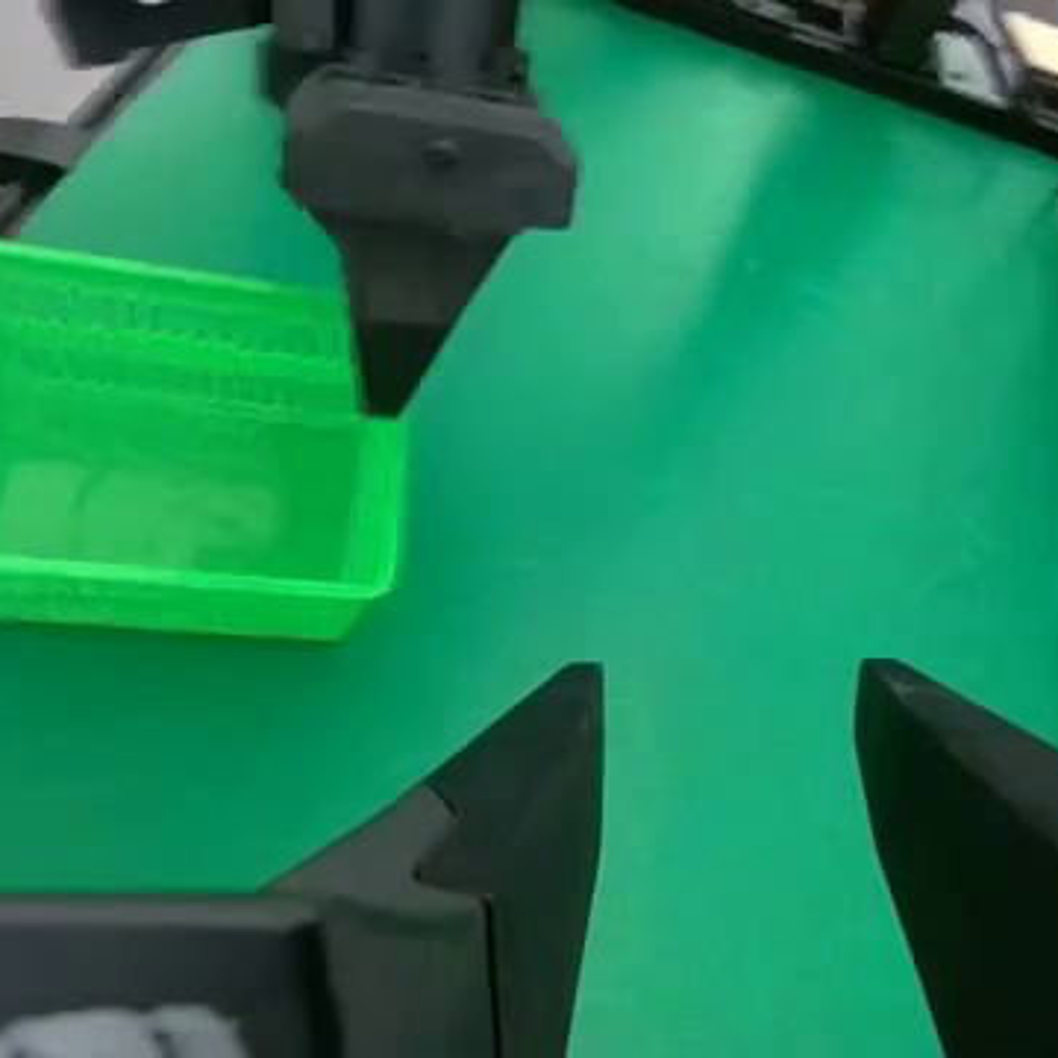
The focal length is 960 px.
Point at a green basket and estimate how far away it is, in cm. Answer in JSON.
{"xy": [86, 454], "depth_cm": 32.8}
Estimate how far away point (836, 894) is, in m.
0.311
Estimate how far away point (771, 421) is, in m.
0.418
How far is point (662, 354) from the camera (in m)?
0.424
